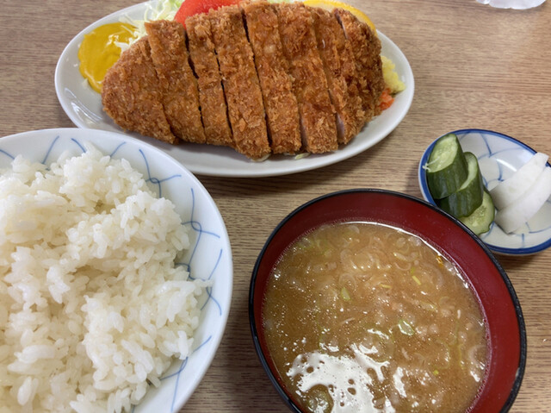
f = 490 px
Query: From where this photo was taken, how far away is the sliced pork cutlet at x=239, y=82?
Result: About 314 millimetres.
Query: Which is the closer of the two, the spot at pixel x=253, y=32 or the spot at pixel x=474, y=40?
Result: The spot at pixel x=253, y=32 is closest.
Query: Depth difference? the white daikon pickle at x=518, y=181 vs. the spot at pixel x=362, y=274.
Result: Estimated 54 millimetres.
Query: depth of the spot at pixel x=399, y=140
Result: It's about 355 millimetres away.
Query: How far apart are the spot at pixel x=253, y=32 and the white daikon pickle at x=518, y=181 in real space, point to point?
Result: About 194 millimetres apart.
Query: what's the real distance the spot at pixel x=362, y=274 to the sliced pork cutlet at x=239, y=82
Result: approx 147 millimetres
